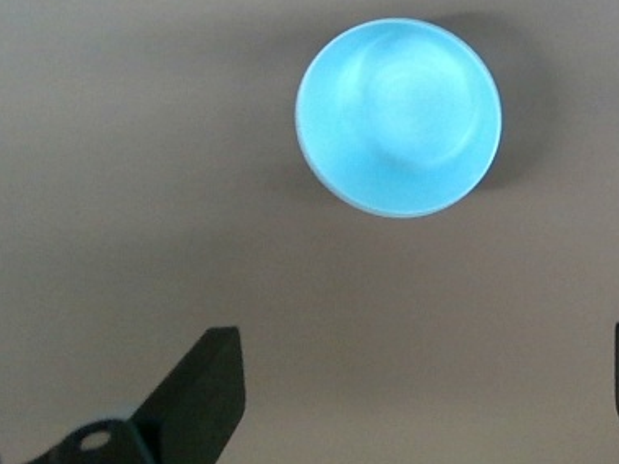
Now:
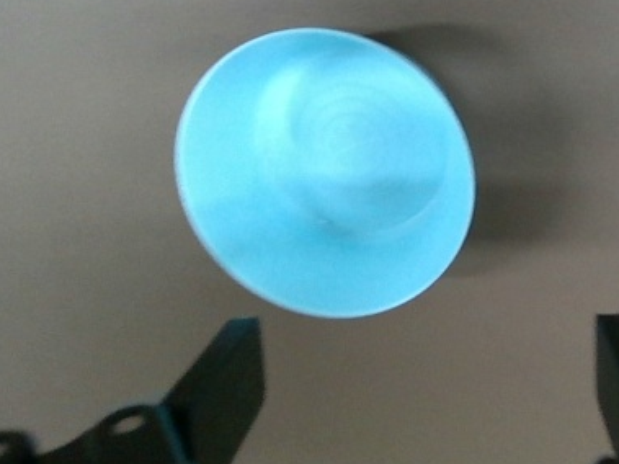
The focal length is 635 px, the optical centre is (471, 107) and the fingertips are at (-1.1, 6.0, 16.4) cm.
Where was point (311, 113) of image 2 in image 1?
[376, 82]
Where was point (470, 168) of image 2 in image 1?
[499, 111]
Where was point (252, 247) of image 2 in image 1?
[339, 172]
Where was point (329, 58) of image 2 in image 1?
[389, 41]
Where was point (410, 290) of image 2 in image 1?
[452, 196]
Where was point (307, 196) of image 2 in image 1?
[374, 140]
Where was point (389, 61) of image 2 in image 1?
[437, 38]
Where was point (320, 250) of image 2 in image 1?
[386, 175]
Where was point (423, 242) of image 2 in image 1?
[461, 165]
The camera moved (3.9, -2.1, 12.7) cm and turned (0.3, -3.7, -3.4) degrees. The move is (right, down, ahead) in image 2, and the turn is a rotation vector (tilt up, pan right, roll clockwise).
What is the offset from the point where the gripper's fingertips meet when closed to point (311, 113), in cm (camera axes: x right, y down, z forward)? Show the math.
In image 1: (376, 82)
Lens distortion: small
Corrected for the turn = (376, 82) rotated by (-0.3, 3.7, 3.4) degrees = (419, 81)
Parallax in x = 419 − 311 = 108 px
Pixels from centre = 419 − 471 = -52 px
Depth = (focal length × move right − pixels from centre × move ahead) / parallax = (635 × 3.9 − (-52) × 12.7) / 108 = (2476.5 − (-660.4)) / 108 = 3136.9 / 108 = 29.0 cm
Right of the camera = (x − centre x) × depth / focal length = (311 − 471) × 29.0 / 635 = -7.3 cm
Down from the camera = (y − centre y) × depth / focal length = (113 − 107) × 29.0 / 635 = 0.3 cm
From the fingertips = (right, down, depth) − fingertips = (-7.3, 0.3, 29.0) − (-1.1, 6.0, 16.4) = (-6.2, -5.7, 12.6) cm
Between the fingers? no
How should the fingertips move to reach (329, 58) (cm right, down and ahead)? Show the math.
In image 1: (389, 41)
Lens distortion: small
Corrected for the turn = (389, 41) rotated by (-0.3, 3.7, 3.4) degrees = (434, 41)
Parallax in x = 434 − 329 = 105 px
Pixels from centre = 434 − 471 = -37 px
Depth = (focal length × move right − pixels from centre × move ahead) / parallax = (635 × 3.9 − (-37) × 12.7) / 105 = (2476.5 − (-469.9)) / 105 = 2946.4 / 105 = 28.1 cm
Right of the camera = (x − centre x) × depth / focal length = (329 − 471) × 28.1 / 635 = -6.3 cm
Down from the camera = (y − centre y) × depth / focal length = (58 − 107) × 28.1 / 635 = -2.2 cm
From the fingertips = (right, down, depth) − fingertips = (-6.3, -2.2, 28.1) − (-1.1, 6.0, 16.4) = (-5.2, -8.2, 11.7) cm
Between the fingers? no
